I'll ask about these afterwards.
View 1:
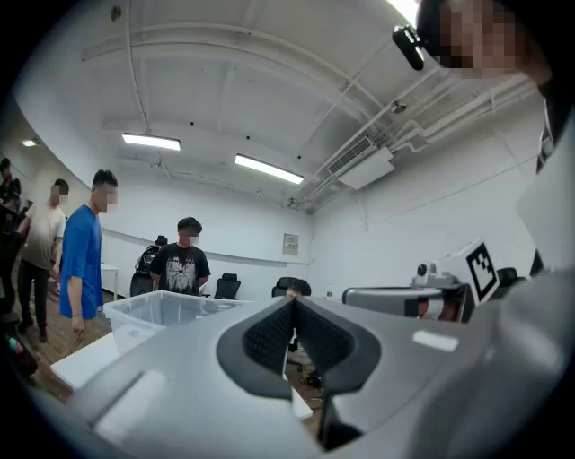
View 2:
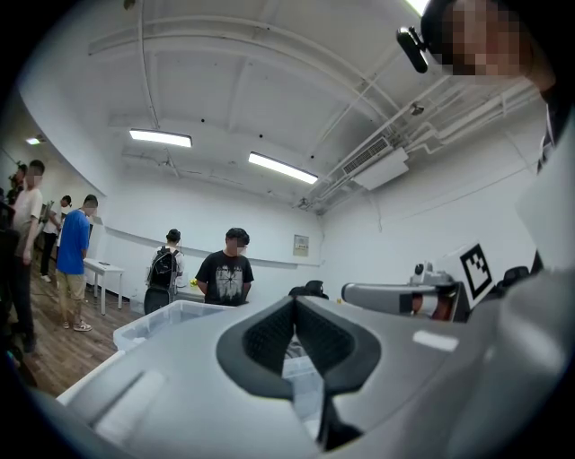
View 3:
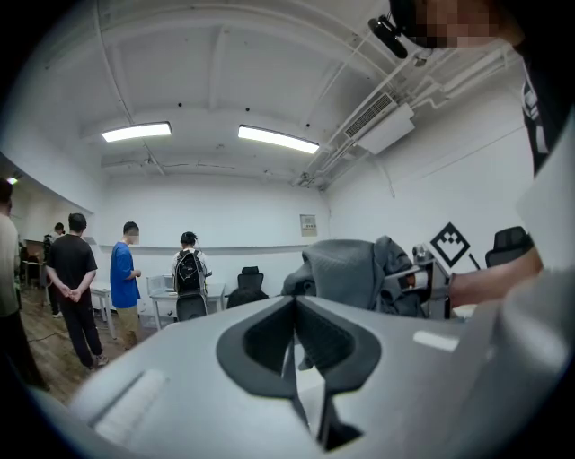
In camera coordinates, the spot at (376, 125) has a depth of 1.48 m.
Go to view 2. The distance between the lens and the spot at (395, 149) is 1.52 m.
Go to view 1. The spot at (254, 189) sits 3.08 m from the camera.
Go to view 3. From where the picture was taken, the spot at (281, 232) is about 3.00 m away.
